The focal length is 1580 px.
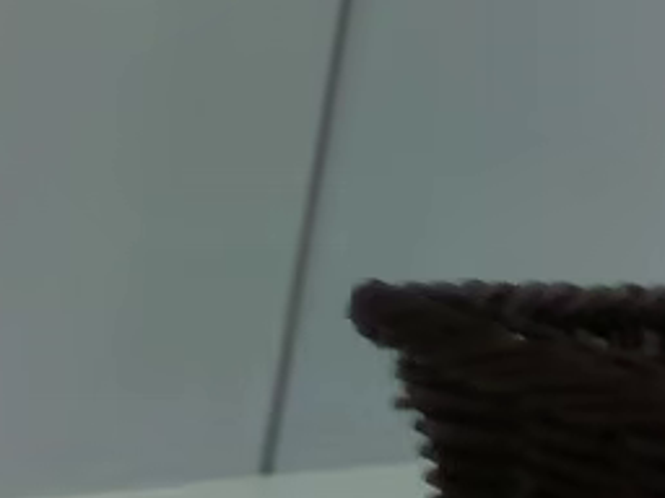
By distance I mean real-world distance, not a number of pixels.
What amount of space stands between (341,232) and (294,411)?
3.05 inches

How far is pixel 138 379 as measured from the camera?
59.1cm

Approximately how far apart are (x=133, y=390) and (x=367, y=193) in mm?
120

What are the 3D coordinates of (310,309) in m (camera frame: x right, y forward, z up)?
(-0.009, 0.625, -0.024)

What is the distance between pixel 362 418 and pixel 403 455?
0.037m

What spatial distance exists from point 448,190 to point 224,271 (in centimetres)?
10.4

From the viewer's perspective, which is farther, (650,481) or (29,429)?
(29,429)

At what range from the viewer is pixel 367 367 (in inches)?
25.80

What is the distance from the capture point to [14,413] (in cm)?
56.5

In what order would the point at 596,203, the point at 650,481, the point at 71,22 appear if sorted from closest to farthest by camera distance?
the point at 650,481, the point at 71,22, the point at 596,203

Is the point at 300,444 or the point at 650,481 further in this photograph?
the point at 300,444

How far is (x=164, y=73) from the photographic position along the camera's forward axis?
0.552 meters

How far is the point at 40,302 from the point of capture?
55.4 centimetres

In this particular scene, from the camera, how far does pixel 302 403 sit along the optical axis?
64.1 cm

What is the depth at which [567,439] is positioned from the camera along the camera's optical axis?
1.223 ft

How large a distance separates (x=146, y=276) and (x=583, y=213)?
20.9 centimetres

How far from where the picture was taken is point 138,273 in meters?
0.574

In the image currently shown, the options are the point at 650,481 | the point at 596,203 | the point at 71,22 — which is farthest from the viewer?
the point at 596,203

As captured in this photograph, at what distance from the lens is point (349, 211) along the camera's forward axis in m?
0.619

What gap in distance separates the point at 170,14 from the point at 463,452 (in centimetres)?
21.5

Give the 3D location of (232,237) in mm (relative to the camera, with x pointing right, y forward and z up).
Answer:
(-37, 592, 4)

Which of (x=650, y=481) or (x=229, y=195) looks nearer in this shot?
(x=650, y=481)

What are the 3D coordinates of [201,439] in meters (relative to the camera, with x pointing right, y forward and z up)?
(-0.051, 0.619, -0.075)
